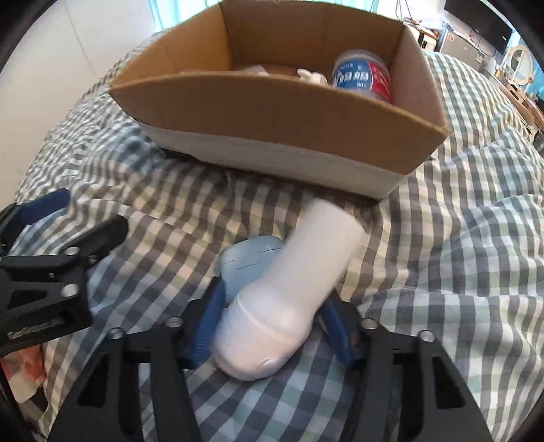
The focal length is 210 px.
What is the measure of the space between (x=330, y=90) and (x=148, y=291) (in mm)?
156

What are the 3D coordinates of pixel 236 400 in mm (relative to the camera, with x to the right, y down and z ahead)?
(-19, 91, 81)

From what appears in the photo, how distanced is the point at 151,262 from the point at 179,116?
104 mm

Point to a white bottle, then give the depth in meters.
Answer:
(306, 272), 0.095 meters

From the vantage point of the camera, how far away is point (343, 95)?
7.2cm

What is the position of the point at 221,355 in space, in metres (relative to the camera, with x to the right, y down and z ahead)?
(-0.025, 0.062, 0.086)

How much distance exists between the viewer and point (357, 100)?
72mm

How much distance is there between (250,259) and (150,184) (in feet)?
0.410

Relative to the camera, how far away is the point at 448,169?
14.3cm

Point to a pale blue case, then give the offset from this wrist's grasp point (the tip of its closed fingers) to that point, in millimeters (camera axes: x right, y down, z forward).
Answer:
[248,261], offset (-17, -14, 7)

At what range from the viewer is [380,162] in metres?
0.104

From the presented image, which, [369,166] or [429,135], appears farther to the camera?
[369,166]

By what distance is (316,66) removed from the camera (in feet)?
0.687

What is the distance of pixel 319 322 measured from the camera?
0.352 ft

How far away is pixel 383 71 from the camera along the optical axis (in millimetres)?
139

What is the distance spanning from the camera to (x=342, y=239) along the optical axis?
0.097m

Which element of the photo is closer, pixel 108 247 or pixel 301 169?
pixel 108 247

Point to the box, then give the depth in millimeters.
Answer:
(289,122), 98 millimeters

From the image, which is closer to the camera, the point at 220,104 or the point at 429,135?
the point at 429,135

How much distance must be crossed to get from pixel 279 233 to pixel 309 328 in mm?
74
